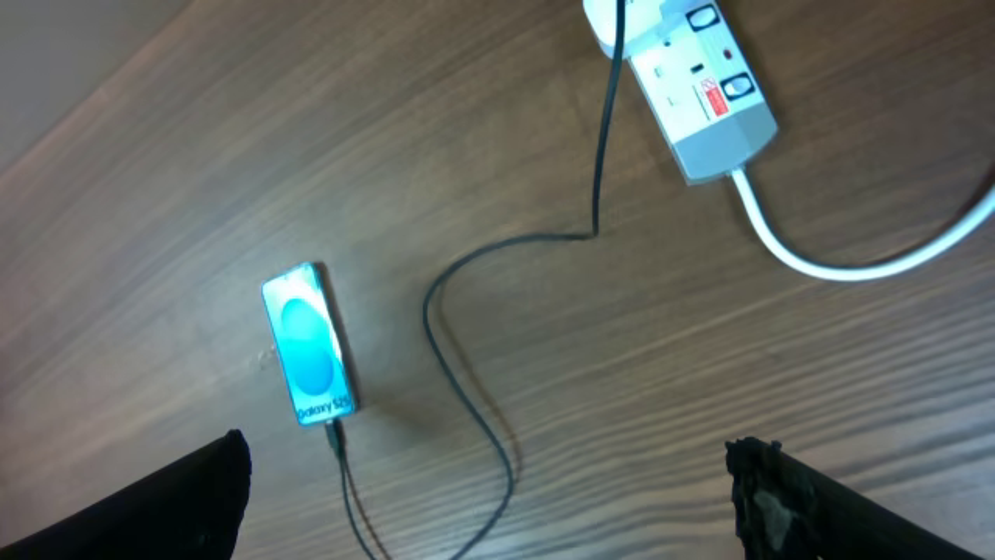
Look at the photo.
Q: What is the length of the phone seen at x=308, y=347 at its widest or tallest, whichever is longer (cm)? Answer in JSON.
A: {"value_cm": 14.7}
